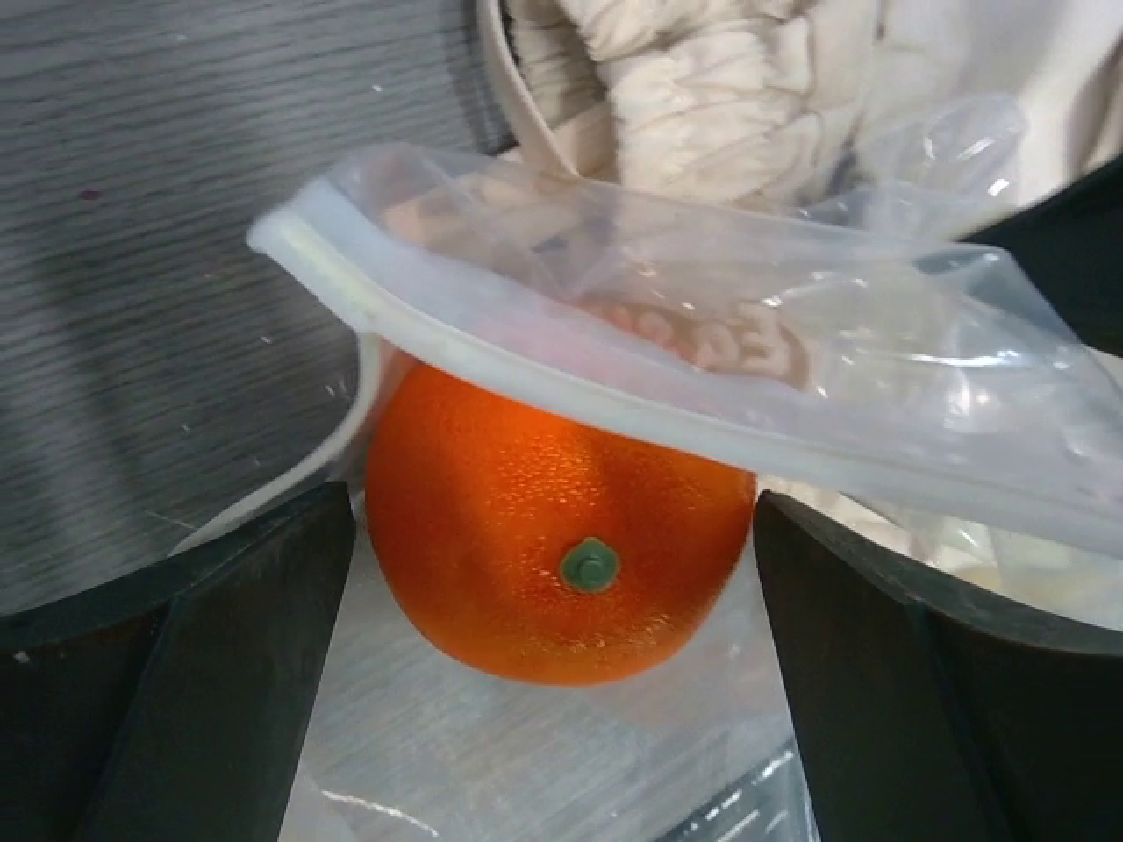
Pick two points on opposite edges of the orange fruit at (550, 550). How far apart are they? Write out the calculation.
Real span ≈ 7.4 cm
Edges: (367, 489), (713, 604)
Apparent span = √((713 − 367)² + (604 − 489)²) = 365 px
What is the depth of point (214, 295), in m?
0.134
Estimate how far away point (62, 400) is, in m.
0.126
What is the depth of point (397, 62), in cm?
14.0
